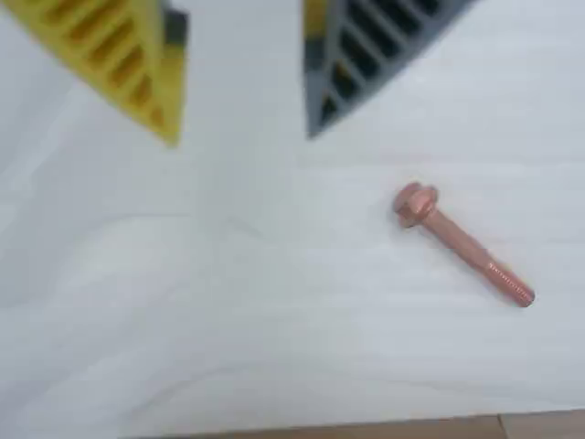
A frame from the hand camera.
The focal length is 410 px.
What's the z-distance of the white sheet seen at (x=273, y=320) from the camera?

The white sheet seen at (x=273, y=320) sits about 22.0 centimetres away.

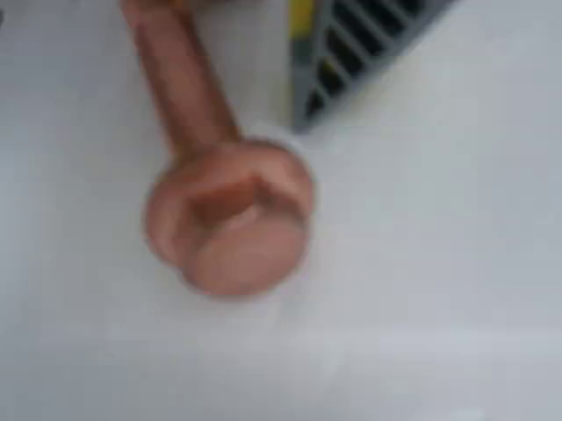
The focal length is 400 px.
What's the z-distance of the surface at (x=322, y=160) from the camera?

The surface at (x=322, y=160) sits about 11.3 centimetres away.

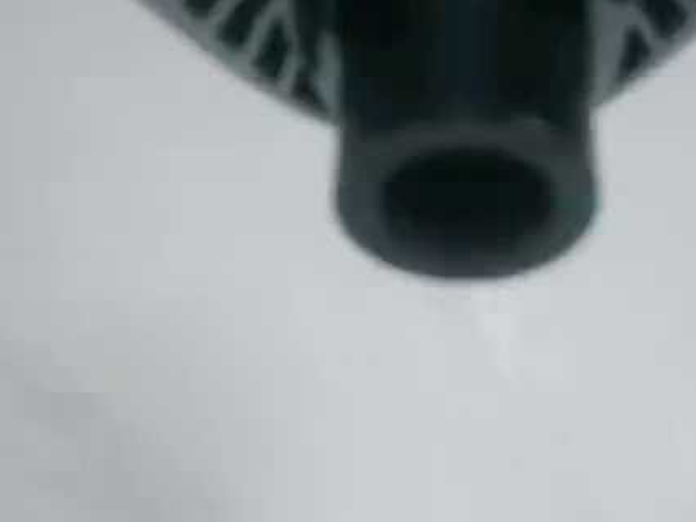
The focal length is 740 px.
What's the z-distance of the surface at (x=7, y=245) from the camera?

The surface at (x=7, y=245) sits about 20.3 centimetres away.

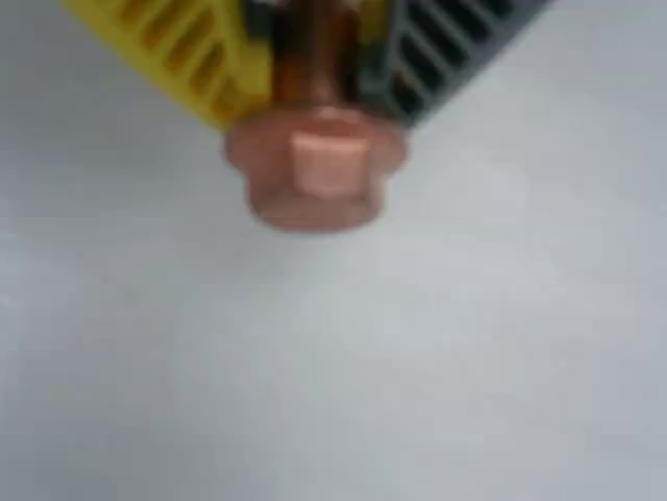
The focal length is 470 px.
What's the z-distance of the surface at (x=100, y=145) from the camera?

The surface at (x=100, y=145) sits about 18.7 centimetres away.

